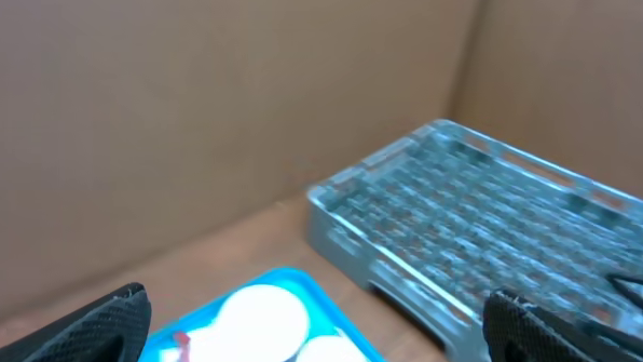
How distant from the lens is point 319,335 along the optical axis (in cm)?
52.7

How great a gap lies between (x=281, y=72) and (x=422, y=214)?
0.393 meters

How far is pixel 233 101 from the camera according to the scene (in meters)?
0.563

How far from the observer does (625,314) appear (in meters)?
0.528

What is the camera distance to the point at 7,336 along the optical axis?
1.631 ft

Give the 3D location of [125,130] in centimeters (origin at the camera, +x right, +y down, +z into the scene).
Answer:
(-27.0, -7.0, 47.8)

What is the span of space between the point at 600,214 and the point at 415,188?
38.3 centimetres

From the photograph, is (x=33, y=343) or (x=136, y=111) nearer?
(x=33, y=343)

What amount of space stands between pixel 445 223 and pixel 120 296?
699 millimetres

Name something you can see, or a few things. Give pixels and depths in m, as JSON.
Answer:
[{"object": "rack", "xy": [490, 220], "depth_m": 0.720}, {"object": "pink bowl", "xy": [257, 318], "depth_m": 0.511}]

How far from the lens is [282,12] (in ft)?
1.742

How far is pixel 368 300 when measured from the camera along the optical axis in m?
0.589

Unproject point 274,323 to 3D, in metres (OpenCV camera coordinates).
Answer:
(-0.068, 0.205, 0.503)

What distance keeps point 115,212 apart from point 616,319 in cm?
79.6

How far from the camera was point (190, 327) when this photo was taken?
522 millimetres

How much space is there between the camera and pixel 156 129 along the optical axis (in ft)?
1.657

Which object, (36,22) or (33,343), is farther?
(36,22)

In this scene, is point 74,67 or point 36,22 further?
point 74,67
